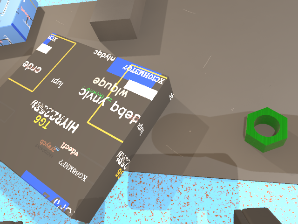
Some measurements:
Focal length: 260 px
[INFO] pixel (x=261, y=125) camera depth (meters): 0.237
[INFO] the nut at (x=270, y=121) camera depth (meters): 0.228
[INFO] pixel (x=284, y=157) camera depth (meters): 0.218
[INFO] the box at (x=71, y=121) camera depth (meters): 0.245
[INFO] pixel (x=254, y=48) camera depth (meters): 0.282
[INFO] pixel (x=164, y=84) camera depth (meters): 0.247
